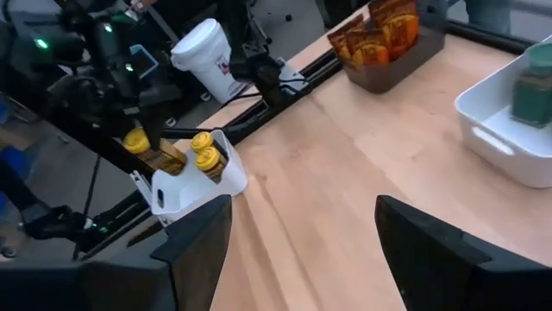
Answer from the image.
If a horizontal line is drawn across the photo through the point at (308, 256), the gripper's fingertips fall above it.
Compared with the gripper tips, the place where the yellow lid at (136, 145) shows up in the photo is higher.
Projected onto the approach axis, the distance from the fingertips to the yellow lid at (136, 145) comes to 33.4 centimetres.
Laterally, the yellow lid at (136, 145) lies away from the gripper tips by 23.9 centimetres to the left.
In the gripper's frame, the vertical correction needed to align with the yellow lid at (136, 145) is 8.7 centimetres down.
